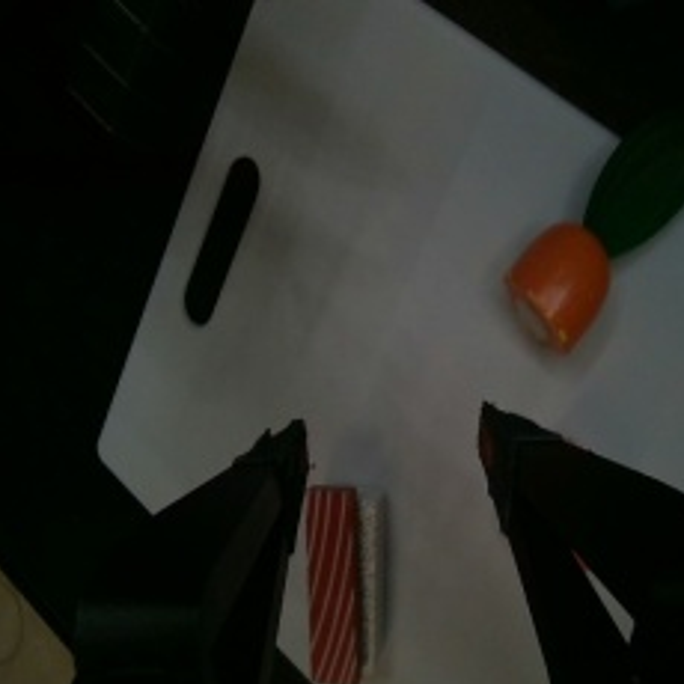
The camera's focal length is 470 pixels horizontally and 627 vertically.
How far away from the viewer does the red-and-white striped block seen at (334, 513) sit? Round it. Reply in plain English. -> In camera coordinates, the red-and-white striped block seen at (334, 513) has a depth of 23 cm.
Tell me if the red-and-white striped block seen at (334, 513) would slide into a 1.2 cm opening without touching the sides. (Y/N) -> N.
